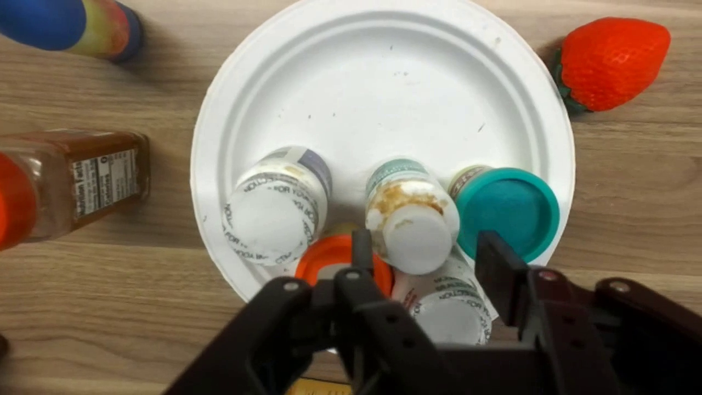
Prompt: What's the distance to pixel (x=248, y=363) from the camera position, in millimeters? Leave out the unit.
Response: 88

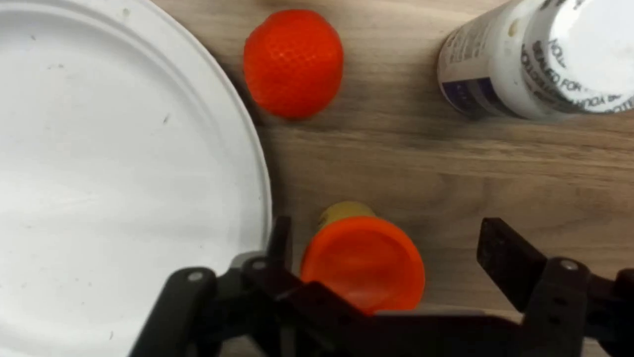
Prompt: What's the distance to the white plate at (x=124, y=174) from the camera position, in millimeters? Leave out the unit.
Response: 190

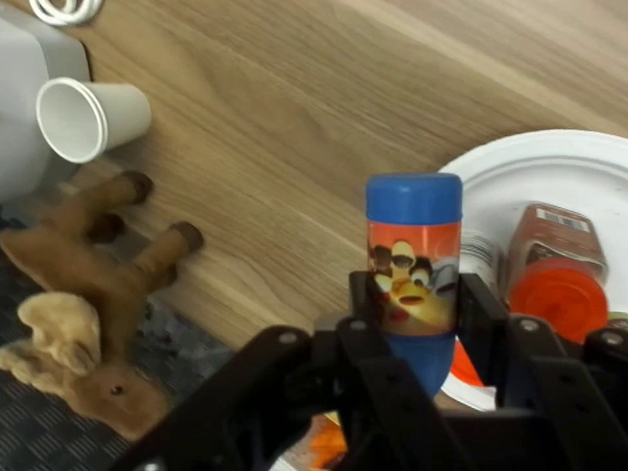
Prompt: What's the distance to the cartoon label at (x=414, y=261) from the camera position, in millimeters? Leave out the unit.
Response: 159

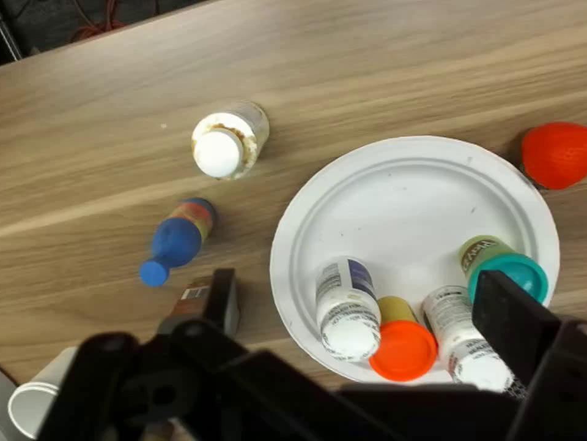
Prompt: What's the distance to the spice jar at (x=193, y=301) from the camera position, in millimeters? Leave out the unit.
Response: 348

